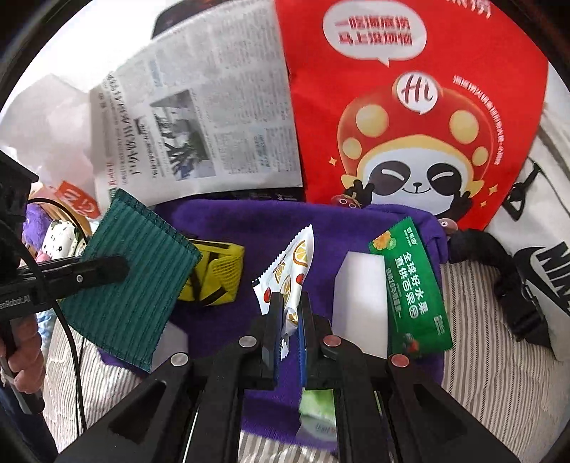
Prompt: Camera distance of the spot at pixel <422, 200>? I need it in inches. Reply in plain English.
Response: The spot at pixel <422, 200> appears at a camera distance of 7.3 inches.

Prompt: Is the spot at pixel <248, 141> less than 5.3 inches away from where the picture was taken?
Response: No

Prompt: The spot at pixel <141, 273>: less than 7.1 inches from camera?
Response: Yes

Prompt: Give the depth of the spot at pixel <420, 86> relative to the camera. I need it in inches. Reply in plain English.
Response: The range from the camera to the spot at pixel <420, 86> is 4.3 inches.

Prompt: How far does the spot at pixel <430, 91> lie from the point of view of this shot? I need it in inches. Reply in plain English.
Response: The distance between the lens and the spot at pixel <430, 91> is 4.2 inches.

